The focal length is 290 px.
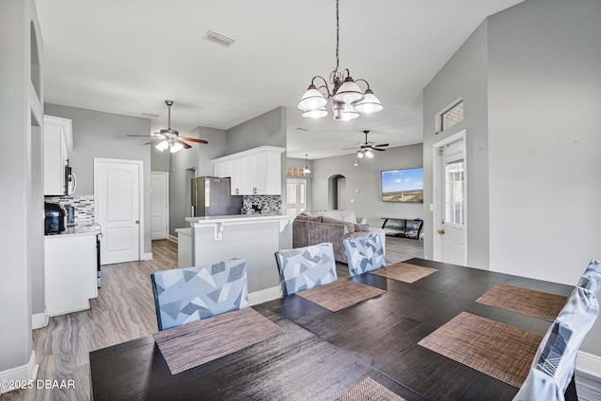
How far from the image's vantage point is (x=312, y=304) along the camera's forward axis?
154 centimetres

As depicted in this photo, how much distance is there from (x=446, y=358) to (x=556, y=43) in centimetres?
286

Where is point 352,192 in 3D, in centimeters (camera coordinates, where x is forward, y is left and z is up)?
(1131, -203, 30)

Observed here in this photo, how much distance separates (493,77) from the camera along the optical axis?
2.66 m

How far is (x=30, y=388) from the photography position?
2104 millimetres

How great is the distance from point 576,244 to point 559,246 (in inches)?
4.3

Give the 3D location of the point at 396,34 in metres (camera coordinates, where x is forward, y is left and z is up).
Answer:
(3.04, -1.02, 1.76)

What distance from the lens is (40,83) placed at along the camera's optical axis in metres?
2.95

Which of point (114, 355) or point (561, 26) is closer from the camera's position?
point (114, 355)

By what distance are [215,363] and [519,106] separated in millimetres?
3063

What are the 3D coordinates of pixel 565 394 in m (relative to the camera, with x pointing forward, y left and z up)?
(1.04, -0.95, -0.70)

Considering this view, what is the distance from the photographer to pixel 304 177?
1287 cm

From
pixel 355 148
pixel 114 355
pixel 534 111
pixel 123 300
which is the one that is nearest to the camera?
pixel 114 355

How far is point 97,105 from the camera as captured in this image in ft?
17.5

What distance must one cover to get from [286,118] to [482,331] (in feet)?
18.2

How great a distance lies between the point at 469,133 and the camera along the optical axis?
3028 millimetres

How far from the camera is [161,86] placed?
4.43m

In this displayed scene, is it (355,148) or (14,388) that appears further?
(355,148)

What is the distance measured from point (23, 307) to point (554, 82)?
4.53 m

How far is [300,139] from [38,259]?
6.61 meters

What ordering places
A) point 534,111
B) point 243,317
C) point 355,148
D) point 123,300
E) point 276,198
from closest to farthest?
point 243,317 < point 534,111 < point 123,300 < point 276,198 < point 355,148

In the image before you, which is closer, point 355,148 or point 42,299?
point 42,299

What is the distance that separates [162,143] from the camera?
486 cm
